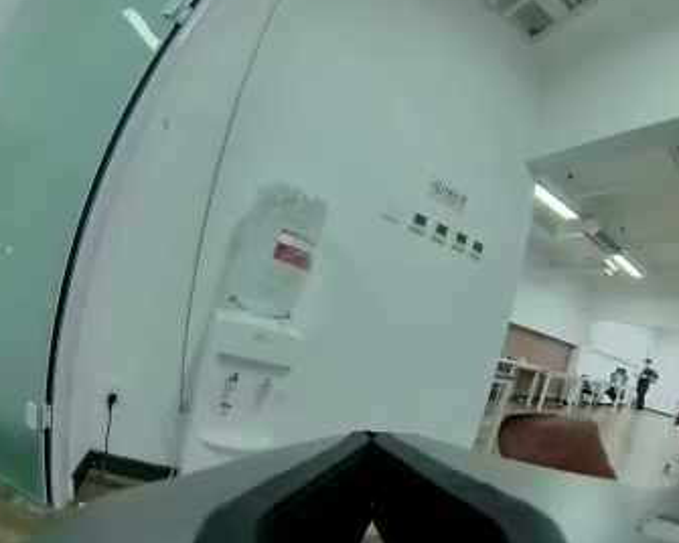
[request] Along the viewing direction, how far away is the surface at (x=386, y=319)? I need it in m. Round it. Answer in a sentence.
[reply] The scene depth at the surface at (x=386, y=319) is 1.3 metres.
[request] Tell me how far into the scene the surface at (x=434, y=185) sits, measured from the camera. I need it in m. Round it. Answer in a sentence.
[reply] In this image, the depth of the surface at (x=434, y=185) is roughly 1.4 metres.
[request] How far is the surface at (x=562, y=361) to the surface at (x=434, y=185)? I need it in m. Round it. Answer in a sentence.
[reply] In the real scene, the surface at (x=562, y=361) and the surface at (x=434, y=185) are separated by 4.9 metres, point to point.
